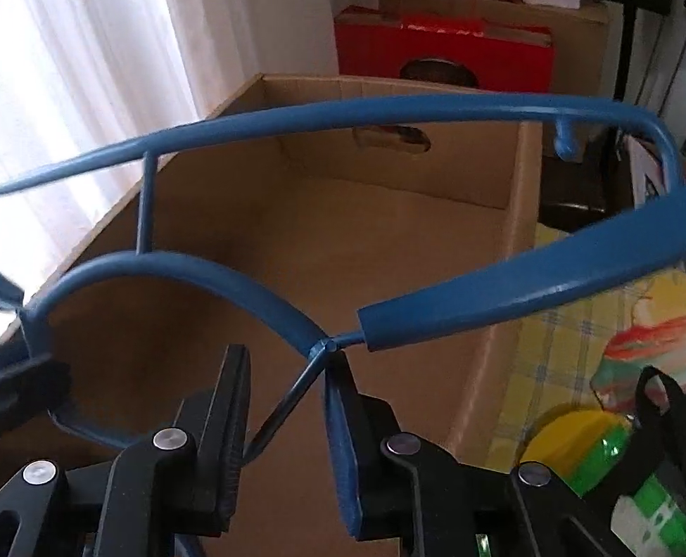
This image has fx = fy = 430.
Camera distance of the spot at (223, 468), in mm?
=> 75
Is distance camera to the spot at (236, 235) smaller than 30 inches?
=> Yes.
